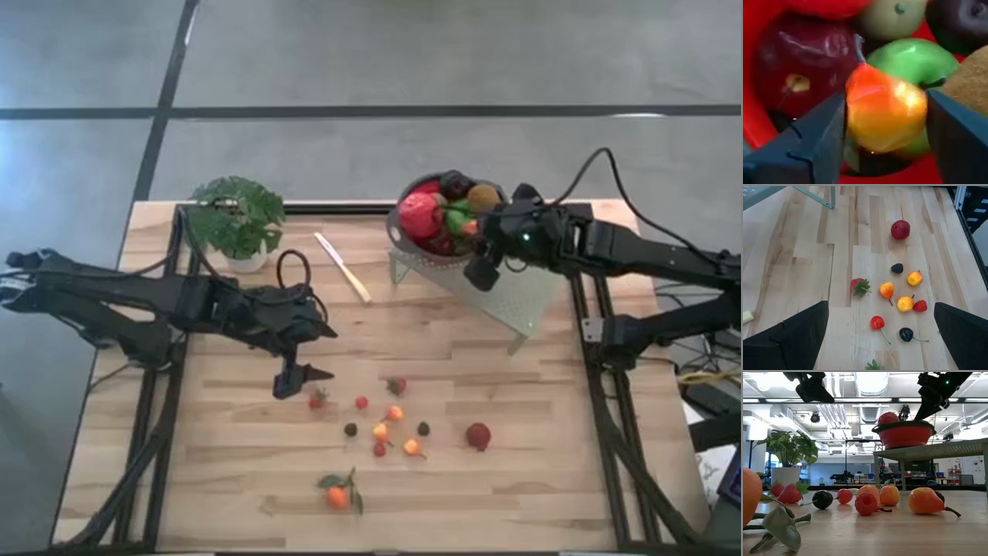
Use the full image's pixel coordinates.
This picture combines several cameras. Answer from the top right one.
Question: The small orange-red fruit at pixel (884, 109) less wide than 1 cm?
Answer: nope

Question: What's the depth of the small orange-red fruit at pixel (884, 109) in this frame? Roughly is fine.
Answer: 10 cm

